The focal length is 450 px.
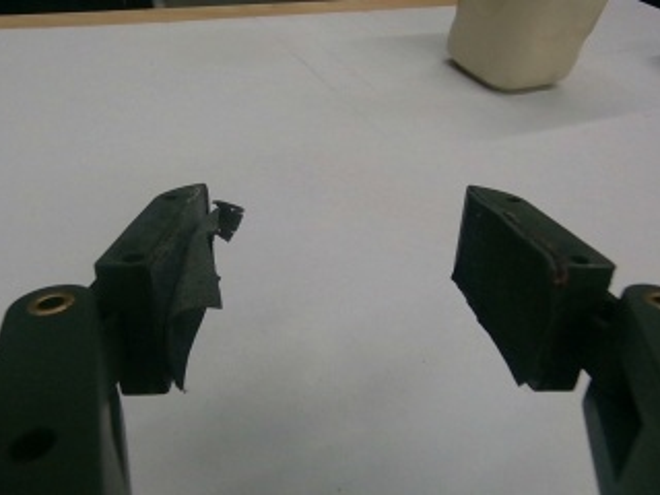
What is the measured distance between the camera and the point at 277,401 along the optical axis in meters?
0.146

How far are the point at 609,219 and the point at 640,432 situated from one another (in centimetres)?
21.4

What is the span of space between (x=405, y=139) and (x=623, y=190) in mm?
131

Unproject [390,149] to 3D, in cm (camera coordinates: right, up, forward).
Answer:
(3.6, 5.9, 26.9)

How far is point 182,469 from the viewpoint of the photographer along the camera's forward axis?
5.00 inches

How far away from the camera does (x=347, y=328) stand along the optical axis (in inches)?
6.70

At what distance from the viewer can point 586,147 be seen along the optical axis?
301mm

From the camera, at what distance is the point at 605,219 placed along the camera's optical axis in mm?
244

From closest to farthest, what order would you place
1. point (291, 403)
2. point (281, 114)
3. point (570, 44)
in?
point (291, 403) < point (281, 114) < point (570, 44)

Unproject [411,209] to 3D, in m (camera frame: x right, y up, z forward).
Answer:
(0.041, 0.019, 0.229)

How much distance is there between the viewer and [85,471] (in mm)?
46

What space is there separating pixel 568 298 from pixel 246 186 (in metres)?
0.174

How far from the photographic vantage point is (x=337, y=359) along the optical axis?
159 mm

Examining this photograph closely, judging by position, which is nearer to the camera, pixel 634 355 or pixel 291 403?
pixel 634 355

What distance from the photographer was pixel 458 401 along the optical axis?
0.508 feet

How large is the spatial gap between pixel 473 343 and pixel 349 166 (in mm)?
122

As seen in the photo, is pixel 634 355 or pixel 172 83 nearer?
pixel 634 355

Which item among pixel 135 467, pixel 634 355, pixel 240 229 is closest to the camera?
pixel 634 355

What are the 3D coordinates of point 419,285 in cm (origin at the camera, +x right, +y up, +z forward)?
(3.8, -1.6, 19.2)

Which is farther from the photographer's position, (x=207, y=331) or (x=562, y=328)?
(x=207, y=331)

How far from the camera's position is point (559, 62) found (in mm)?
340

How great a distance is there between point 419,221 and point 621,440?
0.158 meters

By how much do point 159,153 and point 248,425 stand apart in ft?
0.526
